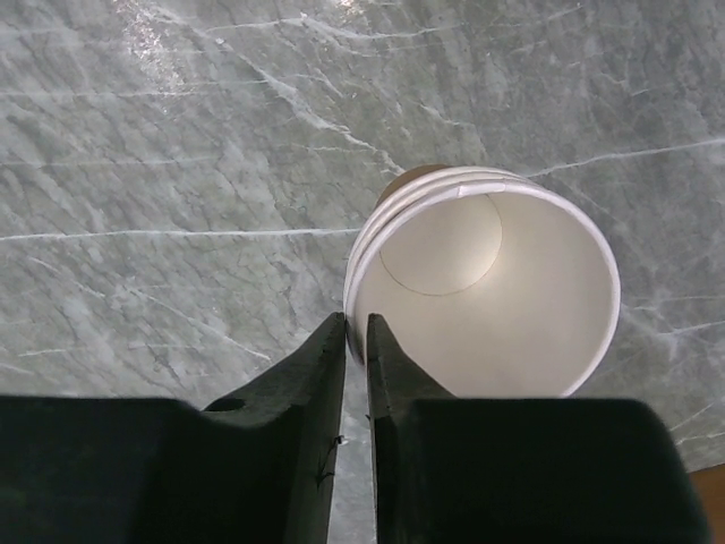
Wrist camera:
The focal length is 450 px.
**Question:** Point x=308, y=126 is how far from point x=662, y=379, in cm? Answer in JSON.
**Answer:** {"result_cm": 27.9}

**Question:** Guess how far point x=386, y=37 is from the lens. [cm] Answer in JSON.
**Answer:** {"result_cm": 21.8}

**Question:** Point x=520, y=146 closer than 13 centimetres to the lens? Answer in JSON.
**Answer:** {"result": false}

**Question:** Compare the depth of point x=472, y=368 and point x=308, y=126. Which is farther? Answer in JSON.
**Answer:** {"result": "point x=308, y=126"}

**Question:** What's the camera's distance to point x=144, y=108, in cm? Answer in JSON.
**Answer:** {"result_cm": 22.8}

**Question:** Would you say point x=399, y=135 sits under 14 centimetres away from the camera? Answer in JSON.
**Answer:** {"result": false}

